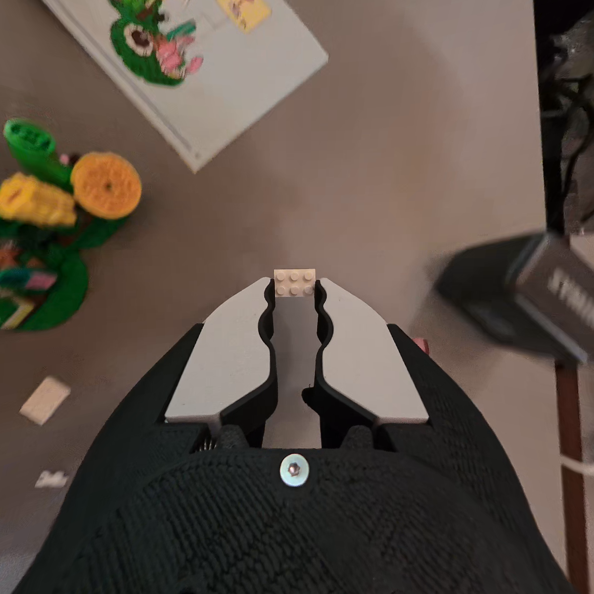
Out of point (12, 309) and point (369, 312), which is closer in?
Point (369, 312).
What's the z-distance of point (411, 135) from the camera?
188mm.
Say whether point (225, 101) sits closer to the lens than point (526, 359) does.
Yes.
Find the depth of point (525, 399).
201mm.
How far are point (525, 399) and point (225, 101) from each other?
321mm.
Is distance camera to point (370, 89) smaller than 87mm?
No.
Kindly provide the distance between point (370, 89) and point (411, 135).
45mm.
